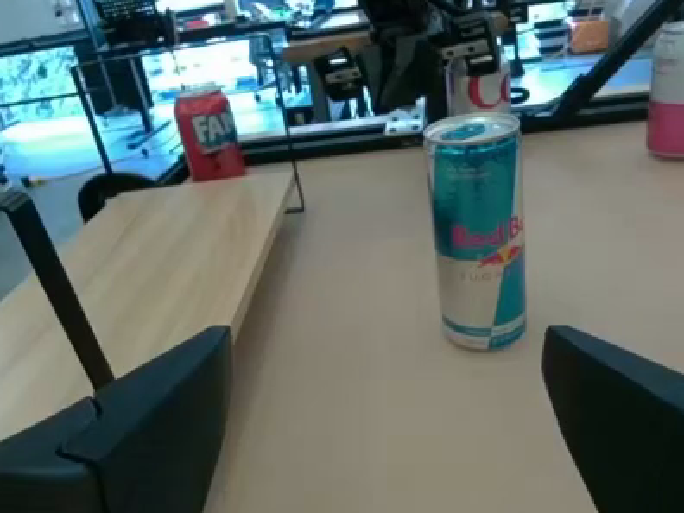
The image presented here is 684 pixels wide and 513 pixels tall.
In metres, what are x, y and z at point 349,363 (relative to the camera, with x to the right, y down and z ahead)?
(0.005, 0.071, 0.374)

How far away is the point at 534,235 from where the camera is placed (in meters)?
0.48

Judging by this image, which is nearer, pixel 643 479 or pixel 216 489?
pixel 643 479

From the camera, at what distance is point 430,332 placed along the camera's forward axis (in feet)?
1.28

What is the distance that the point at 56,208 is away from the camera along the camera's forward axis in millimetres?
2493

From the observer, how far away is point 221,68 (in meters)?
3.18

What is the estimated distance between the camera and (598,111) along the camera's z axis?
675 mm

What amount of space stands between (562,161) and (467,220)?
1.189ft

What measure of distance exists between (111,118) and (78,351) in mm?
3423

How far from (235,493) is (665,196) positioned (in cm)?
44.5

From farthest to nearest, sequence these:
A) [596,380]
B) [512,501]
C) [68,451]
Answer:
[512,501] → [596,380] → [68,451]

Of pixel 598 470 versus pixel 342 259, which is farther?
pixel 342 259

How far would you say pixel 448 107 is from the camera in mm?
558

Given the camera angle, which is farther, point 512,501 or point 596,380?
point 512,501

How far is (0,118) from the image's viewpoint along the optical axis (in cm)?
323.6

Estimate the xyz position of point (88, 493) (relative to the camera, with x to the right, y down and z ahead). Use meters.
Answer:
(-0.026, 0.024, 0.057)

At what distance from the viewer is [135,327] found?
1.160 ft

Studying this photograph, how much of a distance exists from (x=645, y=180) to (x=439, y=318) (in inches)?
11.33

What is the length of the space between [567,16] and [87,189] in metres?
3.27

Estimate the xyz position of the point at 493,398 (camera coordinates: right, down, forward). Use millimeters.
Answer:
(89, 83, 330)

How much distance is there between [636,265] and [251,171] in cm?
47.0

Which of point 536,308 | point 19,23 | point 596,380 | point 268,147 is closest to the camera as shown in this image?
point 596,380

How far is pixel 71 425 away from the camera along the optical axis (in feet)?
0.22
